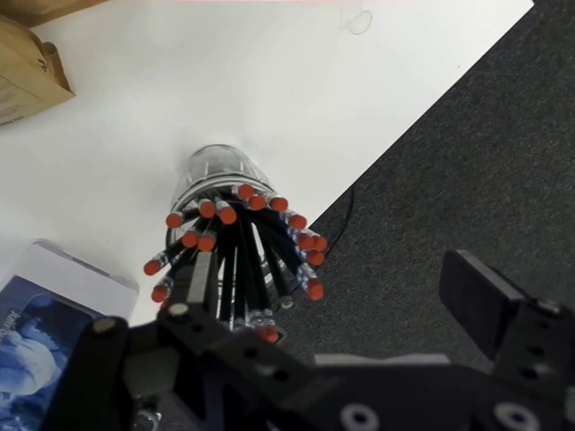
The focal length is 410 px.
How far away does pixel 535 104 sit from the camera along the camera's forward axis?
49.41 inches

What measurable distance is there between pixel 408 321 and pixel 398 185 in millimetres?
504

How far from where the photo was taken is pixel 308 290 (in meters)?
0.220

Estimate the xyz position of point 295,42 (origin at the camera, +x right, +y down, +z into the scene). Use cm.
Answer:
(0.6, -14.6, 34.7)

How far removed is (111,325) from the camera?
0.341 feet

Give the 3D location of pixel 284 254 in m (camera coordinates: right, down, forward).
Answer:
(-0.002, 0.022, 0.230)

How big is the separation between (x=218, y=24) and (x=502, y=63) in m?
1.102

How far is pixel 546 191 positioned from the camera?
54.03 inches

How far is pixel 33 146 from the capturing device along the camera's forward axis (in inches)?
13.01

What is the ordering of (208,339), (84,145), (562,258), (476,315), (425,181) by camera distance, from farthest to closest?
(562,258) > (425,181) > (84,145) > (476,315) > (208,339)

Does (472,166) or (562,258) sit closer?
(472,166)

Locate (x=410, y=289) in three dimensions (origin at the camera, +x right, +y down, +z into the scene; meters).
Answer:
(0.404, 0.246, 1.411)

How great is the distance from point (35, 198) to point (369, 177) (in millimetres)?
1001

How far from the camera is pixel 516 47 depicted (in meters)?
1.181

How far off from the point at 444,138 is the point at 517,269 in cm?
56.4

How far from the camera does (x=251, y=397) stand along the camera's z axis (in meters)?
0.081

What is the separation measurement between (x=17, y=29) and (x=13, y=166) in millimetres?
127

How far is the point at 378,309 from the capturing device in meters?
1.418

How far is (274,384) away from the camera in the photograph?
0.265 feet

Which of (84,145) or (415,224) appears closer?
(84,145)

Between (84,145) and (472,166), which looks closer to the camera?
(84,145)

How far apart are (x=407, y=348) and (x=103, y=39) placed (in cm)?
145.9

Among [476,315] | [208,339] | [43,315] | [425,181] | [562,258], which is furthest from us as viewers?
[562,258]
